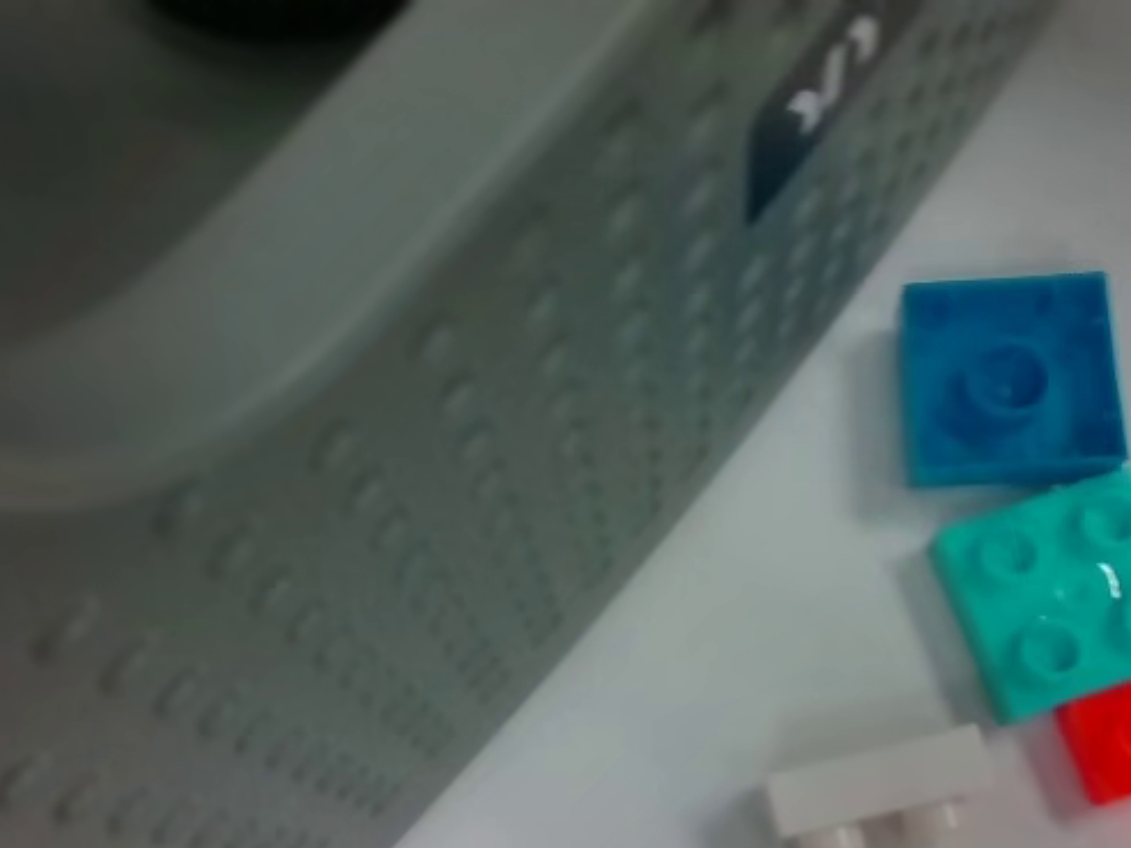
| grip width for the blue block at (1012, 401) | 32 mm |
| camera range to the small red block at (1129, 734) | 207 mm |
| the blue block at (1012, 401) depth estimate | 223 mm |
